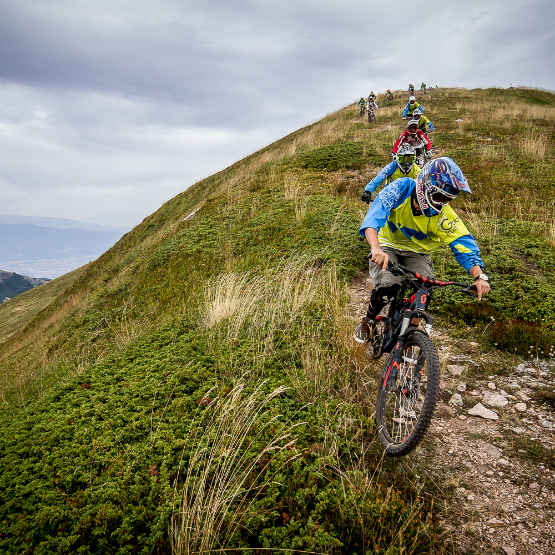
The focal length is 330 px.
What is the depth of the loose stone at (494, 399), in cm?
440.6
